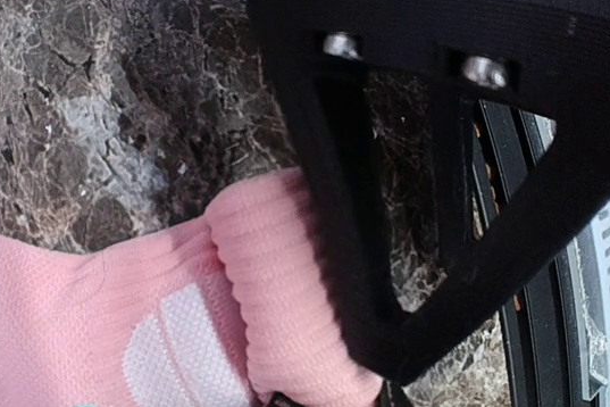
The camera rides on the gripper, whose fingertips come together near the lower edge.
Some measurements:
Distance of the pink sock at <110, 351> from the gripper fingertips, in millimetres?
~59 millimetres
